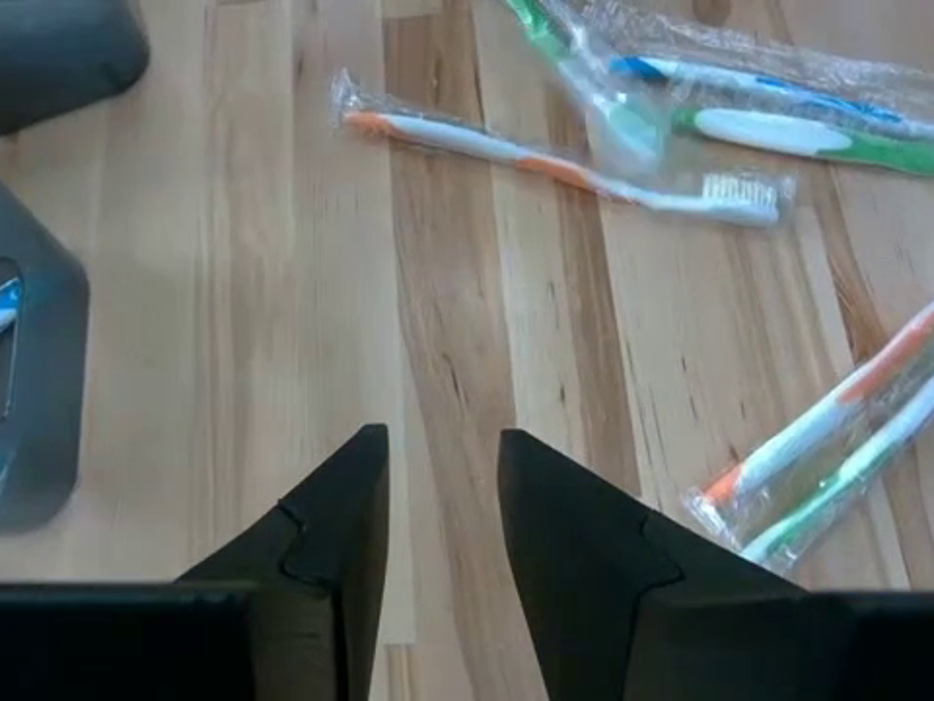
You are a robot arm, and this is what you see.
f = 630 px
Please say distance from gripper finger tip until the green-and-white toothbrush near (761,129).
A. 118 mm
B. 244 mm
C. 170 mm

B

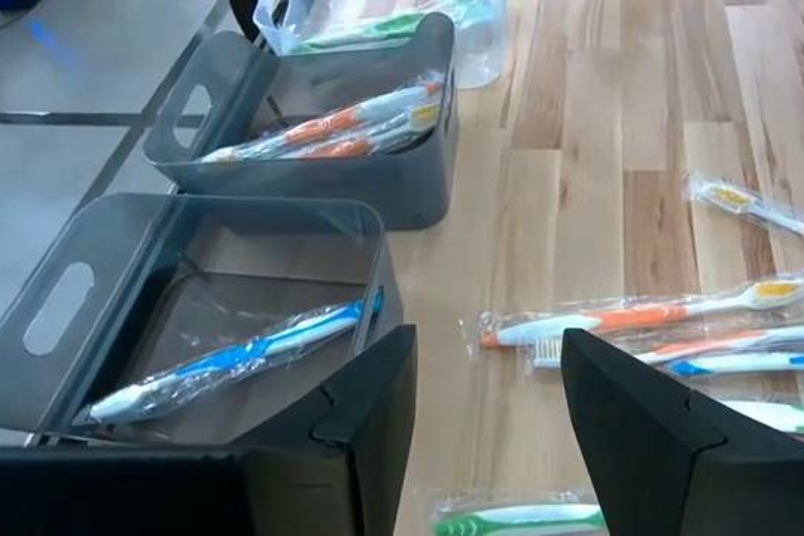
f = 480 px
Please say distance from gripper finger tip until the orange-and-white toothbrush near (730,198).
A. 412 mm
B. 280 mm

B

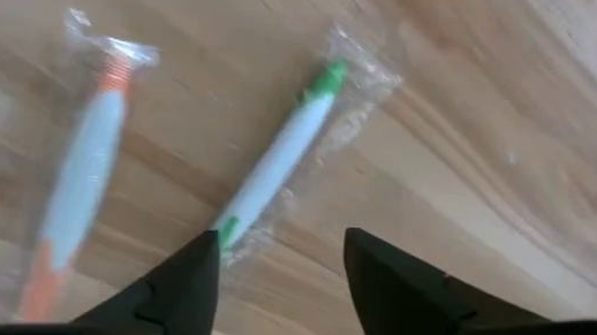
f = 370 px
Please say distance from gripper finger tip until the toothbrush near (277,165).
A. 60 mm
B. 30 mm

B

